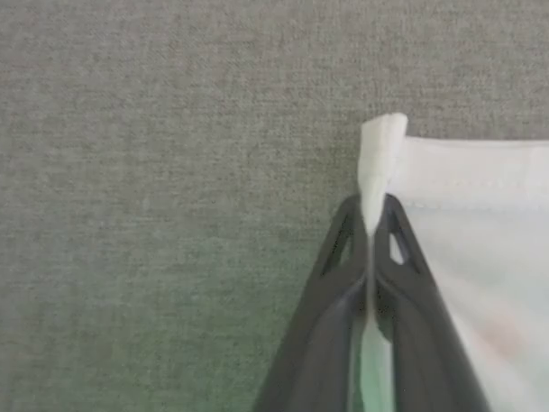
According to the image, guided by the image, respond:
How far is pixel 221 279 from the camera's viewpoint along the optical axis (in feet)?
0.377

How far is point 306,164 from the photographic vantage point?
0.115 m

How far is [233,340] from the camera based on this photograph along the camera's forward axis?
113mm

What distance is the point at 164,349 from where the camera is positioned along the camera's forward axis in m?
0.113

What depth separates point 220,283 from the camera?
0.115 metres
